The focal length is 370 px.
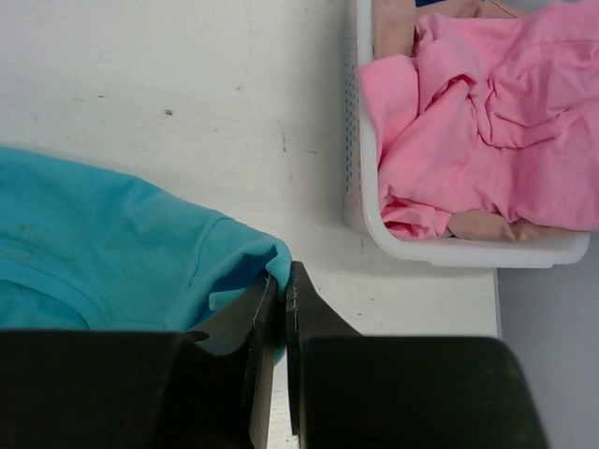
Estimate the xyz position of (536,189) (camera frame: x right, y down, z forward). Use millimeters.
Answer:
(246, -42, 376)

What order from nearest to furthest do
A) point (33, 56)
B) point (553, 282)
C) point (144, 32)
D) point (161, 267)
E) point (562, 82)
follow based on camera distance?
point (161, 267), point (33, 56), point (144, 32), point (562, 82), point (553, 282)

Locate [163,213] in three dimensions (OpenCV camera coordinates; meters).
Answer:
(-0.101, -0.012, 0.271)

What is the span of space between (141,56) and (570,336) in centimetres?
52.7

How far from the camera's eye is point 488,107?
1.309 ft

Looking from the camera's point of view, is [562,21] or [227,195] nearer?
[227,195]

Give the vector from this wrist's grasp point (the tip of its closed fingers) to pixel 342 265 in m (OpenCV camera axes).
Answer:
(0.049, 0.019, 0.224)

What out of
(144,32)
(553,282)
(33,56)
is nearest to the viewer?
(33,56)

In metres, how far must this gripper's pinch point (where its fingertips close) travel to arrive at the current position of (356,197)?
0.184

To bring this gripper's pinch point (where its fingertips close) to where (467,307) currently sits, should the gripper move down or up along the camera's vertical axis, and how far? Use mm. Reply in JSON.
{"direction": "down", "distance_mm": 74}

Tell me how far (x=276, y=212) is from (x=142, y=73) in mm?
174

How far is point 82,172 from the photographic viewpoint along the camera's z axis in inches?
10.75

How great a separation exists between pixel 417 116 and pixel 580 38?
9.24 inches

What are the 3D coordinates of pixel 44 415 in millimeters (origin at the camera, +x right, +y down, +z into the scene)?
(-21, 15, 30)

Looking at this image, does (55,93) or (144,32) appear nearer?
(55,93)

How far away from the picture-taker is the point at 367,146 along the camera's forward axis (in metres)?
0.279

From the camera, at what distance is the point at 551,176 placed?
370mm

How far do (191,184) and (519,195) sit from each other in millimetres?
338

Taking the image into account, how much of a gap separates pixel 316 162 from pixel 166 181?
0.150 m

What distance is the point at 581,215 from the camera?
0.353 m

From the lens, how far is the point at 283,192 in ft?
1.184

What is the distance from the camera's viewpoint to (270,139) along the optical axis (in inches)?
14.32

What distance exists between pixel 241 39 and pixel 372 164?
0.203 metres

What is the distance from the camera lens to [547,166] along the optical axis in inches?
14.73

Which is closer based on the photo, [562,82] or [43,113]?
[43,113]

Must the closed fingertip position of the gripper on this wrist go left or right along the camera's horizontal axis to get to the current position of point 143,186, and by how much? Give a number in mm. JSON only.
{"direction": "left", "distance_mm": 117}

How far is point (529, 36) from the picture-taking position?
0.394m
